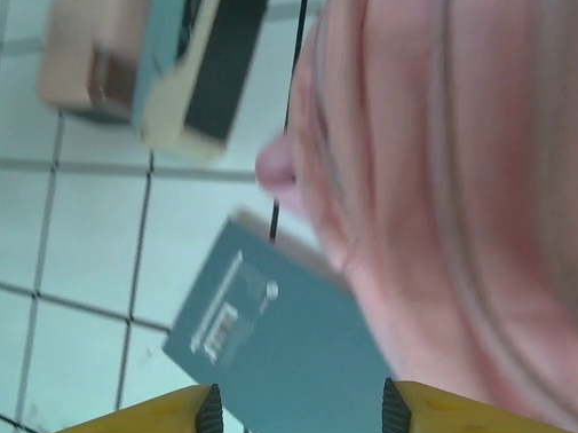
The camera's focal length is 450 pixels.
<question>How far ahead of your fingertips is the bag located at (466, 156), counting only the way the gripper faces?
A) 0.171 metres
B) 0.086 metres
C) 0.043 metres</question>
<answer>B</answer>
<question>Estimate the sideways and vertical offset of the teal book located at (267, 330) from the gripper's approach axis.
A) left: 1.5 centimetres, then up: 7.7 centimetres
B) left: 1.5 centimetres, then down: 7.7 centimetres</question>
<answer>B</answer>
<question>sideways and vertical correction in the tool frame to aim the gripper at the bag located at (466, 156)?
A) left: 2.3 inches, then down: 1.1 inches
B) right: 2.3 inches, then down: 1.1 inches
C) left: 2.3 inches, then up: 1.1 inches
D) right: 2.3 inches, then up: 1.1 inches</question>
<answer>D</answer>
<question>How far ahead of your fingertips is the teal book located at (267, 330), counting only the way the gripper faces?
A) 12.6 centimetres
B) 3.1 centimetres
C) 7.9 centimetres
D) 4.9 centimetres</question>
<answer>A</answer>
